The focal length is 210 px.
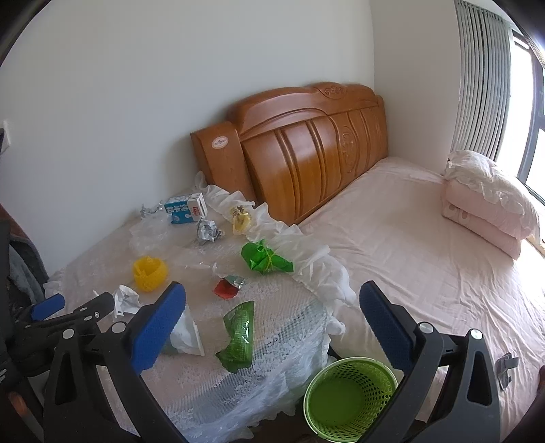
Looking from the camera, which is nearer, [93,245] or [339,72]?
[93,245]

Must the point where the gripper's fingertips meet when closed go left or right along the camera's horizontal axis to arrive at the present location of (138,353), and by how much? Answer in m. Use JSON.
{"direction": "left", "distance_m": 0.053}

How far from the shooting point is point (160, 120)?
1.772ft

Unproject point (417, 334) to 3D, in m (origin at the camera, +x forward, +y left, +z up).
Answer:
(0.061, -0.058, -0.044)

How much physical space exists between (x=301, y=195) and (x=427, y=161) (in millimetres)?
1245

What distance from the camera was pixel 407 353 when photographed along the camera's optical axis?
5.8 cm

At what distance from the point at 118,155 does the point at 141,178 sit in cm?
11.6

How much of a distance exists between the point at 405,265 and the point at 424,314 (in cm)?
22.6

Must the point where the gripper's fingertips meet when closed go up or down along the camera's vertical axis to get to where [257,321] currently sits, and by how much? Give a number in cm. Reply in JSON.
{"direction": "down", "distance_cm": 12.2}

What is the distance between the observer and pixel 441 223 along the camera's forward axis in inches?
33.50

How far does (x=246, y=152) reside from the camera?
0.68 m

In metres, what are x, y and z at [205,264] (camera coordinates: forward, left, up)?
(0.424, 0.140, -0.084)

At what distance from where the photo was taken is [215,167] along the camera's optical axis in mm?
633

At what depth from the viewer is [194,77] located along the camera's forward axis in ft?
1.76

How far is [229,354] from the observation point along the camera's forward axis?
0.25m

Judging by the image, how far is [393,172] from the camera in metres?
1.26

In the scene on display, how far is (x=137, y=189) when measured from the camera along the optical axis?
583 millimetres

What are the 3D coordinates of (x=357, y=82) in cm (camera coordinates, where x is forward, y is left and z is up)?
(111.7, -59.1, 97.3)

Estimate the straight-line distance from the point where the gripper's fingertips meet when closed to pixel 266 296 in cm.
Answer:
24.2

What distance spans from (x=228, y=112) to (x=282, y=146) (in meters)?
0.24

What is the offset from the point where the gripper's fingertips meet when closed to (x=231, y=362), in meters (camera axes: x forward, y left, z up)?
(0.121, 0.058, -0.160)

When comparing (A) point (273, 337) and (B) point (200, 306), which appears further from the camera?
(B) point (200, 306)

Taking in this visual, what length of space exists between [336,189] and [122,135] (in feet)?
3.31

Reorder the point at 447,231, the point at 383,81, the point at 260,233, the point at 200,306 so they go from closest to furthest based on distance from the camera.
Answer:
the point at 200,306, the point at 260,233, the point at 447,231, the point at 383,81

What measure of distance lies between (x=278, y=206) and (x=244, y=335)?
23.20 inches

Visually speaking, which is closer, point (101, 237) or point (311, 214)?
point (101, 237)

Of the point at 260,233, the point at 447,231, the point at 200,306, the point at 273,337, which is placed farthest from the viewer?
the point at 447,231
